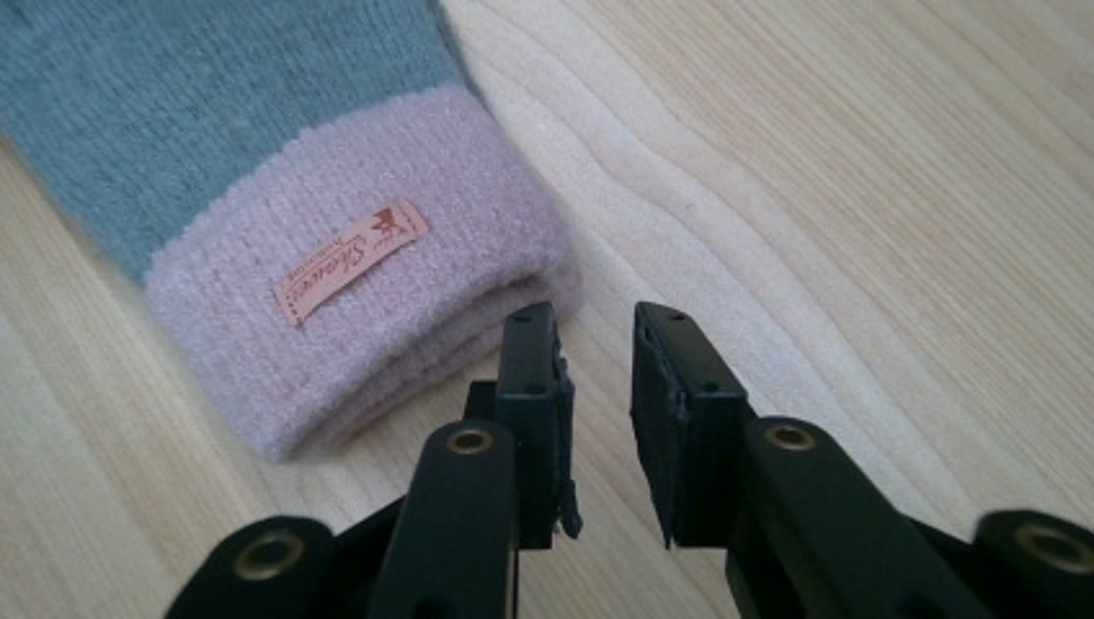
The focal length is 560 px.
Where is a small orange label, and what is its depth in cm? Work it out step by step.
Position in the image: (349, 261)
Edges: (281, 306), (415, 210)
Apparent size = sqrt((415 - 281)^2 + (306 - 210)^2) = 165 px
Real size ≈ 3.7 cm
Depth = focal length * real size / apparent size = 560 * 3.7 / 165 = 12.6 cm
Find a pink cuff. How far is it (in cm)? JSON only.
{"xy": [375, 297], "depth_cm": 12.6}
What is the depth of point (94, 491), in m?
0.129
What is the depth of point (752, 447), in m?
0.067
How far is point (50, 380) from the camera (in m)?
0.135
